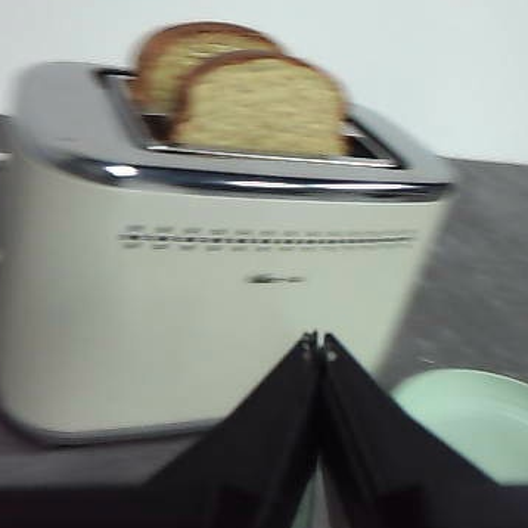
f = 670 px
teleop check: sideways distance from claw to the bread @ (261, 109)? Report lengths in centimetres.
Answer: 3.0 centimetres left, roughly.
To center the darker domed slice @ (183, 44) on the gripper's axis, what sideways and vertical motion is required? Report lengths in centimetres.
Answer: Shift 7.7 centimetres left and 3.2 centimetres up.
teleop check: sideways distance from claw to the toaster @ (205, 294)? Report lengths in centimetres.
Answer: 5.7 centimetres left, roughly.
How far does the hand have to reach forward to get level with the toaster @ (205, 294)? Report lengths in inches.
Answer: Around 7.6 inches forward.
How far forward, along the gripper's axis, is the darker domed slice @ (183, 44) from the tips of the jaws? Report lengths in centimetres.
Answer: 28.2 centimetres.
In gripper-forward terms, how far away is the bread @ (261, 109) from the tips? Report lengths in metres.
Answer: 0.242 metres along the approach axis.
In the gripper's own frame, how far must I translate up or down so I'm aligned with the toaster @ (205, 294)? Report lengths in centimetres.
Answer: Go 8.3 centimetres down.
